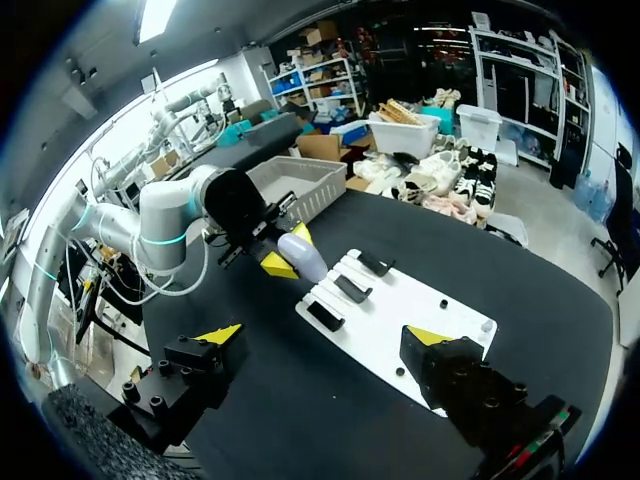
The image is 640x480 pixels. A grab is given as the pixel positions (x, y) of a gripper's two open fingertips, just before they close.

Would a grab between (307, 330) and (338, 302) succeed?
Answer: Yes

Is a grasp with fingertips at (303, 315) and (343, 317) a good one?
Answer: No

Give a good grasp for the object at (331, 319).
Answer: [[318, 330], [337, 310]]

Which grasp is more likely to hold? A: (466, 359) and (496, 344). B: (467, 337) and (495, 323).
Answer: B

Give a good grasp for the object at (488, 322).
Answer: [[475, 322], [489, 340]]

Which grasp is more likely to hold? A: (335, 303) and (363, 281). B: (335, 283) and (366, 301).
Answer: A

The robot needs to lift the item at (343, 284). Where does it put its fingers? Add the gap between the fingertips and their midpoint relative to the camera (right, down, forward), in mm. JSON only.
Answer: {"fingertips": [[345, 304], [361, 285]], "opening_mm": 42, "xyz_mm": [46, 69, 328]}

